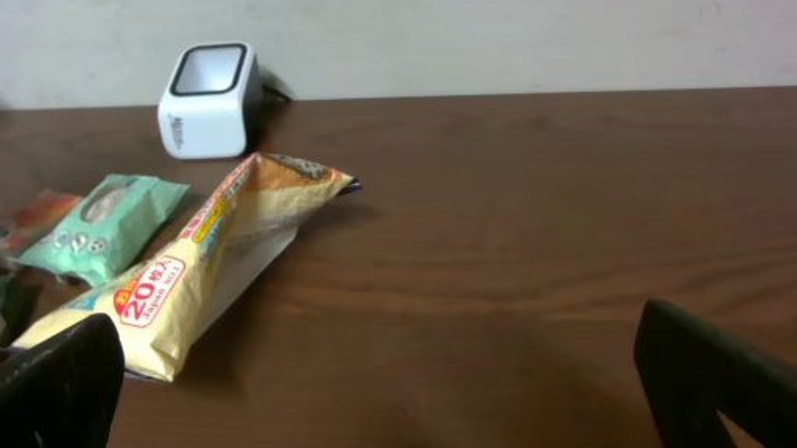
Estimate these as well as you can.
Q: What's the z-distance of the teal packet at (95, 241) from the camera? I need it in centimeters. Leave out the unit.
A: 36.0
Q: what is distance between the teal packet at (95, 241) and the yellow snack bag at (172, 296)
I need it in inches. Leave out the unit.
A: 5.9
